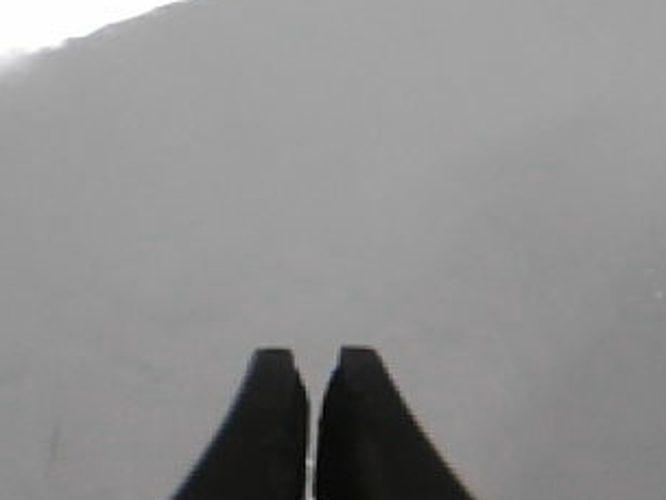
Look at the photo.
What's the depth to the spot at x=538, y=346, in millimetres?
350 millimetres from the camera.
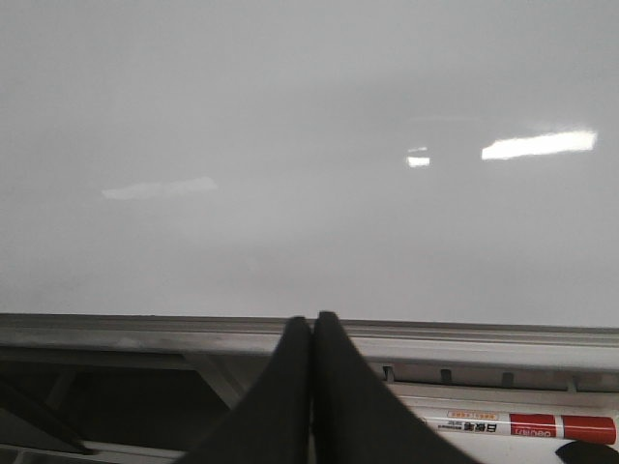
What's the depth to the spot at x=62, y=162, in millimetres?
259 millimetres from the camera.
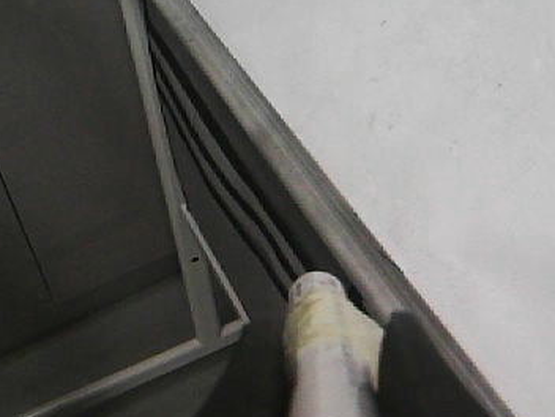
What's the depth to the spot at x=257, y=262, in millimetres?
631 millimetres from the camera.
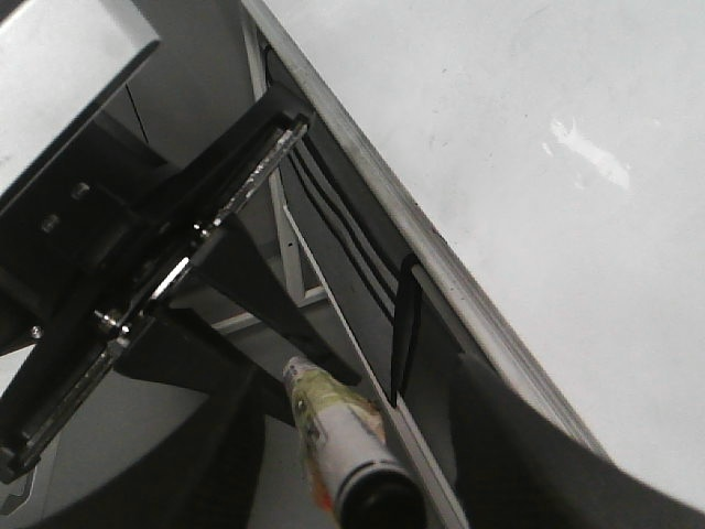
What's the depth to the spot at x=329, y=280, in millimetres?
792 millimetres from the camera.
